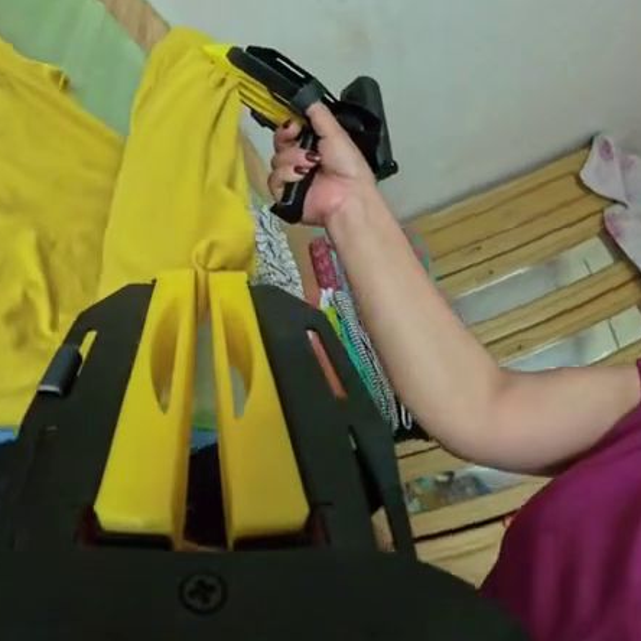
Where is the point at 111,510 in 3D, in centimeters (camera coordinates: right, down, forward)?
(-3.3, 3.3, 5.8)

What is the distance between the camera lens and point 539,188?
2084 millimetres

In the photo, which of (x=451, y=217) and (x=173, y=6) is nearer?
(x=173, y=6)

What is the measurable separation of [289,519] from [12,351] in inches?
11.59

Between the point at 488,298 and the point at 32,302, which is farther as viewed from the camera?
the point at 488,298

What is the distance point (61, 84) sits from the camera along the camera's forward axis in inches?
15.50

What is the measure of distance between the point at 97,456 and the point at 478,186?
2.493 m

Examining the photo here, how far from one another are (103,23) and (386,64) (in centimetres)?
104.8

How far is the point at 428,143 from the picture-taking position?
1.790 meters

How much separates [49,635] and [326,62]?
5.041 ft

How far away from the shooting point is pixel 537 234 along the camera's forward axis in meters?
2.016

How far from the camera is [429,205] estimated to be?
229.6cm

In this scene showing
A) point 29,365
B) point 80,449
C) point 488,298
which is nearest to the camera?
point 80,449

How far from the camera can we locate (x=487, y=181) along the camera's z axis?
2.195 meters

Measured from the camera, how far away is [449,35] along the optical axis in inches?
49.12

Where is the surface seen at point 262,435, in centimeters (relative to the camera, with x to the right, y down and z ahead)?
(-1.1, 2.3, 7.8)

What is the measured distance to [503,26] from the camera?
4.070 ft

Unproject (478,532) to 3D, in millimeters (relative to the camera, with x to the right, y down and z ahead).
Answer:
(779, 964, 1731)

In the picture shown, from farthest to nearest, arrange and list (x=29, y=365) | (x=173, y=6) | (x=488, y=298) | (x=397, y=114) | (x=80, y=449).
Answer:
(x=488, y=298)
(x=397, y=114)
(x=173, y=6)
(x=29, y=365)
(x=80, y=449)

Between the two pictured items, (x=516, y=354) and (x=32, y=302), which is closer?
(x=32, y=302)

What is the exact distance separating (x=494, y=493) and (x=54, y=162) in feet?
6.924

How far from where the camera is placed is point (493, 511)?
1.776 meters

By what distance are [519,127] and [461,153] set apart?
33.7 cm
